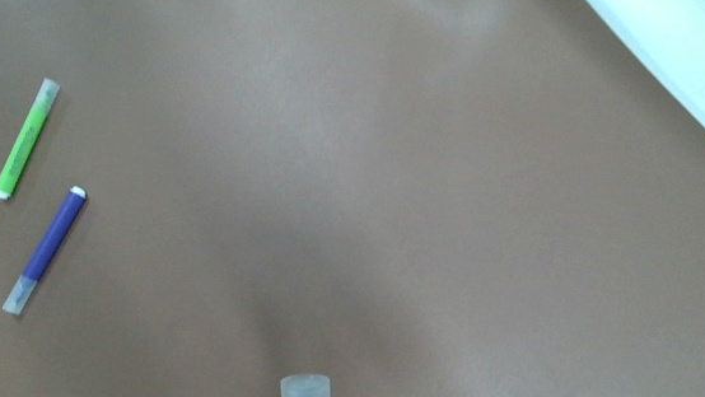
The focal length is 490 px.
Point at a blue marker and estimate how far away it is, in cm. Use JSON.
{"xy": [51, 241], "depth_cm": 46.4}
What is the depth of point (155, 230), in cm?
45.8
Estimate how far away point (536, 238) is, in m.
0.40
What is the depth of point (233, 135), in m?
0.47
